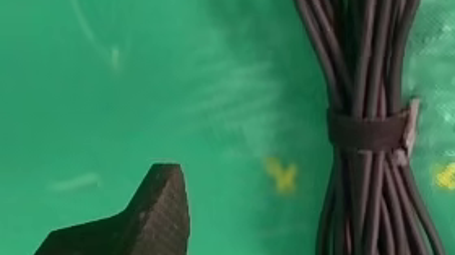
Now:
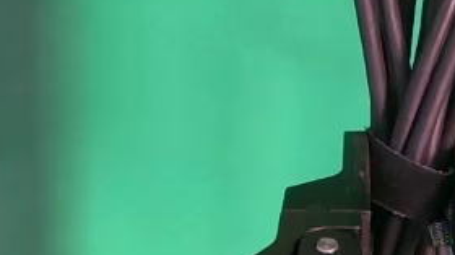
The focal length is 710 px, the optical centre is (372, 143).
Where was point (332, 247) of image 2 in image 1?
on the gripper
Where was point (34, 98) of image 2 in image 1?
out of view
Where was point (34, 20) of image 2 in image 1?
out of view
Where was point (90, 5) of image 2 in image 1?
out of view
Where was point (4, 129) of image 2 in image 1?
out of view
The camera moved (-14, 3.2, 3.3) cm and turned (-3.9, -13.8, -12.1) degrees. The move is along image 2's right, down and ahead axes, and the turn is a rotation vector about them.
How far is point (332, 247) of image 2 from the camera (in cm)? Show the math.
In image 1: it moves with the camera, so can't triangulate
Depth ≈ 12.1 cm
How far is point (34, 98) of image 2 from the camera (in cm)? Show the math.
In image 1: out of view, so can't triangulate
Depth ≈ 37.4 cm
